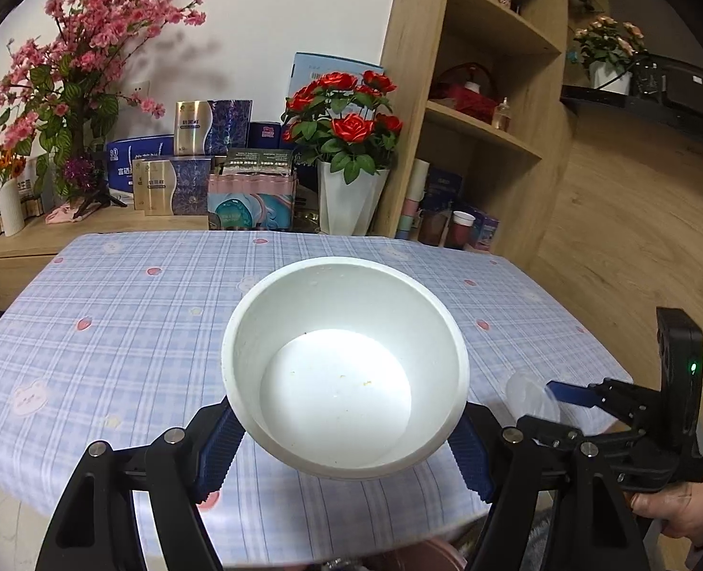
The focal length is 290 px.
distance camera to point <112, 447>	16.4cm
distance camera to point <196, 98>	70.5cm
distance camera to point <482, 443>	7.0cm
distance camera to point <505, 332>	45.7cm
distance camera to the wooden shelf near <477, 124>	58.4cm
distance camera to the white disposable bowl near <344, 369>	12.4cm
